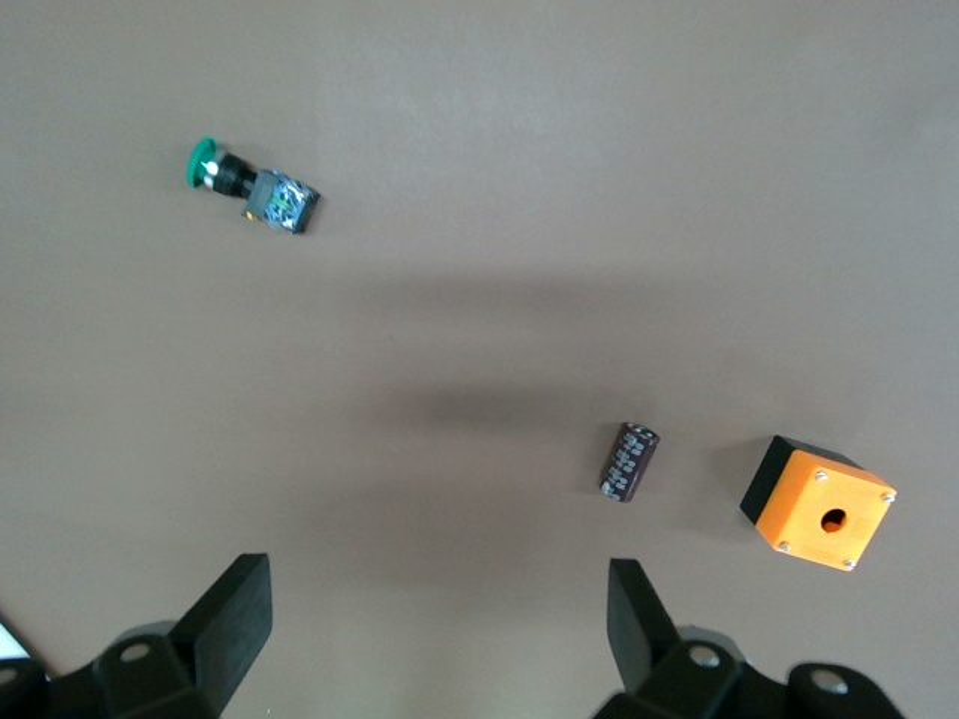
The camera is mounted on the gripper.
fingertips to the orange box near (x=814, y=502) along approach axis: 276 mm
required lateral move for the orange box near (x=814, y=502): right
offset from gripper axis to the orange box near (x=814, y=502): right 272 mm / down 83 mm
